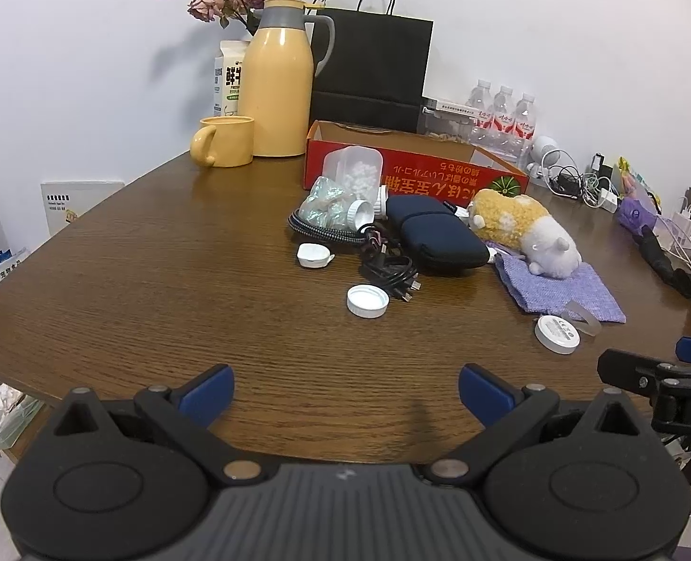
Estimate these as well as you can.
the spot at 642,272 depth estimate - 41.9 cm
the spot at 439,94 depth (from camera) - 77.5 cm
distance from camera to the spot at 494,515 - 4.6 cm
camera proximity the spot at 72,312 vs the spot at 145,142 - the spot at 72,312
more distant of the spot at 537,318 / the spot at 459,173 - the spot at 459,173
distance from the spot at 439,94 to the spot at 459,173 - 45.1 cm
